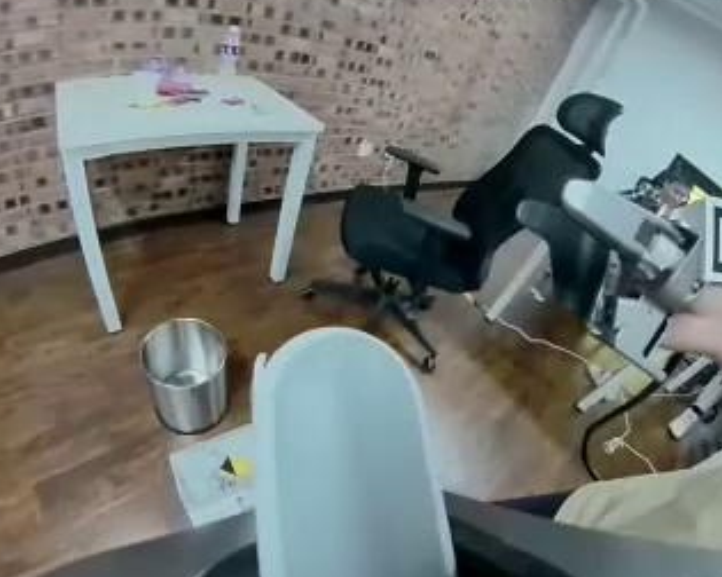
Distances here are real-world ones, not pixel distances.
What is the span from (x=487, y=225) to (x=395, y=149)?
1.630 ft

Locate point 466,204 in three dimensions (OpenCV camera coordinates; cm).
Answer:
(42.1, -34.1, 134.9)

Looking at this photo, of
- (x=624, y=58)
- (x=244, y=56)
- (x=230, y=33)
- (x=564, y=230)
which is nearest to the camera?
(x=564, y=230)

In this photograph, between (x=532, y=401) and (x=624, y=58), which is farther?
(x=624, y=58)

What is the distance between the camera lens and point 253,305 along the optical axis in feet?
4.774

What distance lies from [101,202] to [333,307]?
1148mm

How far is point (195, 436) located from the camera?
0.983 metres

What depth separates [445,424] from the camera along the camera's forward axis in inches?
50.89

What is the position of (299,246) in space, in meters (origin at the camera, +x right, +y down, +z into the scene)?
(-0.331, -0.230, 1.846)

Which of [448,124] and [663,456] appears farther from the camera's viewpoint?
[448,124]

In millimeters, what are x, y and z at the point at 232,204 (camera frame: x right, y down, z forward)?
(-666, -441, 1741)

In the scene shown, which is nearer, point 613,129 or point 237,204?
point 237,204

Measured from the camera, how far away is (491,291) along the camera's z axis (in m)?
2.099

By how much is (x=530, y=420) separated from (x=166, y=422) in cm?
148.9

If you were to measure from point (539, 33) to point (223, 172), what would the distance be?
106.47 inches

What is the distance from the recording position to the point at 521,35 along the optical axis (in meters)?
2.232

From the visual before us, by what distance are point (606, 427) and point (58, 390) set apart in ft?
8.001

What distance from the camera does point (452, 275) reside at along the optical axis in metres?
1.165

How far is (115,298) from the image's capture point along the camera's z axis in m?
1.253

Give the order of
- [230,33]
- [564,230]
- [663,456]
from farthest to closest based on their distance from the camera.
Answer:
[663,456]
[230,33]
[564,230]

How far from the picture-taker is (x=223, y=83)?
120.7 centimetres

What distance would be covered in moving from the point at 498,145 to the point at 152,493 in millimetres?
3668

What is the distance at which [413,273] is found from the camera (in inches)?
44.66
